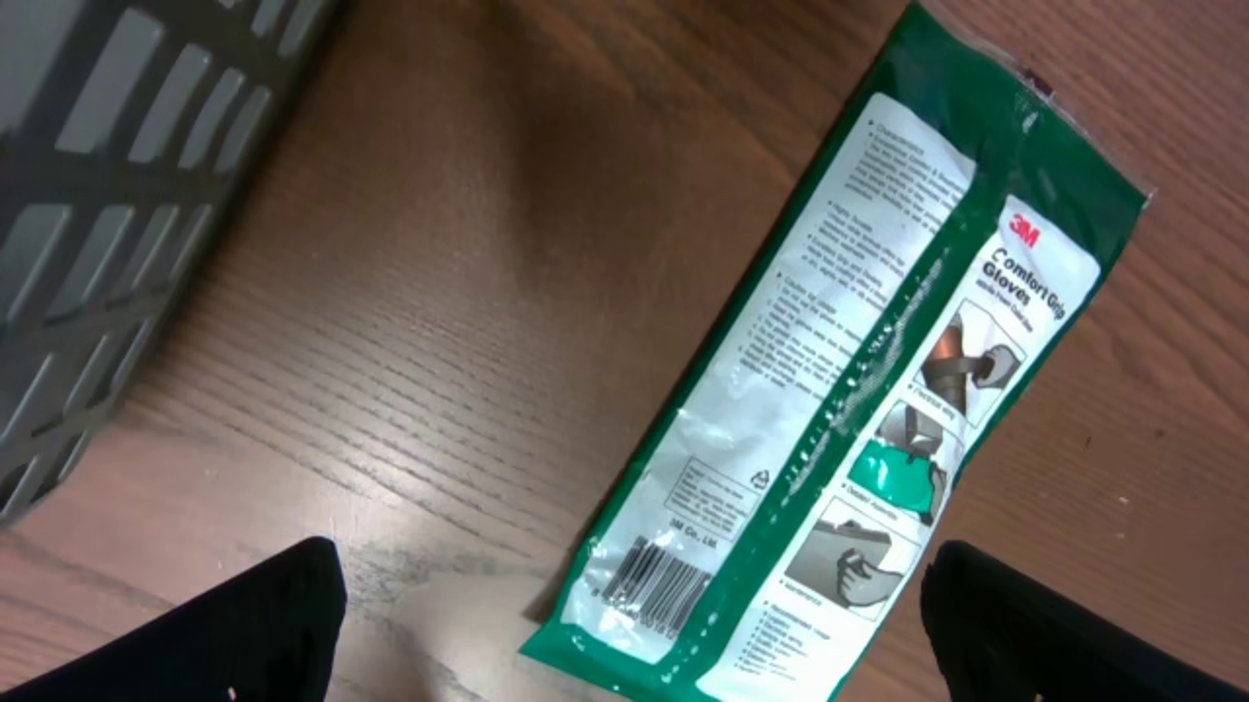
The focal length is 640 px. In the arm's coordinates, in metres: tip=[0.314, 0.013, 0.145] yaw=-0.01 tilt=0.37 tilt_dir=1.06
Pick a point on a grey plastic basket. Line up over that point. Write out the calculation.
Grey plastic basket: at (145, 80)
Spot straight below the gripper: (555, 385)
Gap right in the picture ≈ -0.080 m
Gap up in the picture ≈ 0.079 m
Picture right, in the arm's axes = (cos(yaw), sin(yaw)) = (cos(-0.01), sin(-0.01)) = (1.000, -0.010)
Picture up, in the arm's axes = (-sin(yaw), cos(yaw)) = (0.010, 1.000)
Move = gap right × picture right + gap up × picture up = -0.080 × (1.000, -0.010) + 0.079 × (0.010, 1.000) = (-0.079, 0.080) m
New position = tip + move = (0.314, 0.013) + (-0.079, 0.080) = (0.235, 0.093) m
Distance to move = √((-0.079)² + 0.080²) = 0.112 m
Lined up already (within 0.02 m)? 0.112 ≥ 0.02, so no
